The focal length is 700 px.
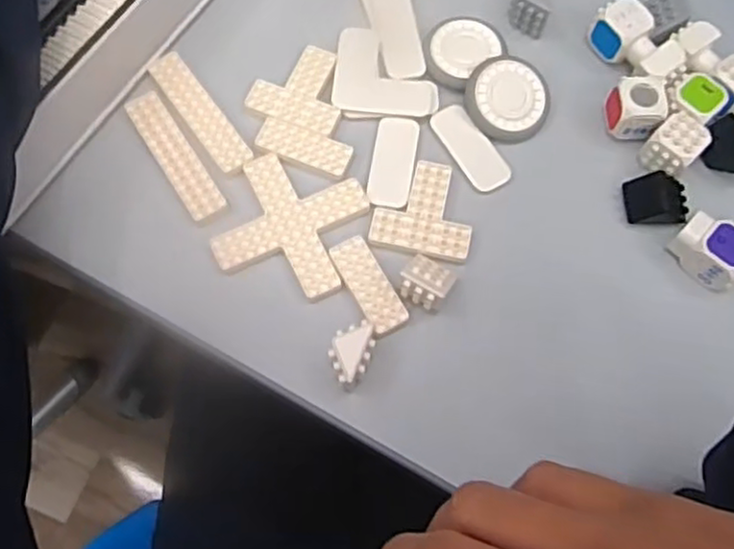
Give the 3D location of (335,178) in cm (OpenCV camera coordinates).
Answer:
(-2.1, -6.3, 45.8)

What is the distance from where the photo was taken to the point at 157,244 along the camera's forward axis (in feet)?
1.456

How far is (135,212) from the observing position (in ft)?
1.479

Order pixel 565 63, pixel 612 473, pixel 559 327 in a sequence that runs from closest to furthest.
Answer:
1. pixel 612 473
2. pixel 559 327
3. pixel 565 63

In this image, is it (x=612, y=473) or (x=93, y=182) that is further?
(x=93, y=182)

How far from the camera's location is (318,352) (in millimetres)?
421

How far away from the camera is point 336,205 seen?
17.70 inches

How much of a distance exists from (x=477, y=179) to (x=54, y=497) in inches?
31.79

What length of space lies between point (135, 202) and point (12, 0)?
133 millimetres

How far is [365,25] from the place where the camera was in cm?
50.5

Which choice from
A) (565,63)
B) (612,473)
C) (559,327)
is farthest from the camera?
(565,63)

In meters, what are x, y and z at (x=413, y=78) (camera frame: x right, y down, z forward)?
(0.032, -0.137, 0.484)

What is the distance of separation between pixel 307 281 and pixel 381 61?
170 millimetres

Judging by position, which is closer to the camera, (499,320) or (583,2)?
(499,320)

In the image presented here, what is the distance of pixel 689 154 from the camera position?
0.443m

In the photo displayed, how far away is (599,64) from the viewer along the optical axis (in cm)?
49.9

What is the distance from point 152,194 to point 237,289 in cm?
8.7

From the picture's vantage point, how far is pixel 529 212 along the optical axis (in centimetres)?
45.8

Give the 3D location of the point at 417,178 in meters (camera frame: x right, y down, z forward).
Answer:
(0.033, -0.064, 0.459)

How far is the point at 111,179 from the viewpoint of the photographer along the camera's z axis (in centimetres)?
45.8

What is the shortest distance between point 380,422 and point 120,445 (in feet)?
2.345

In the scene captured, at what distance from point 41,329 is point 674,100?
0.916 meters
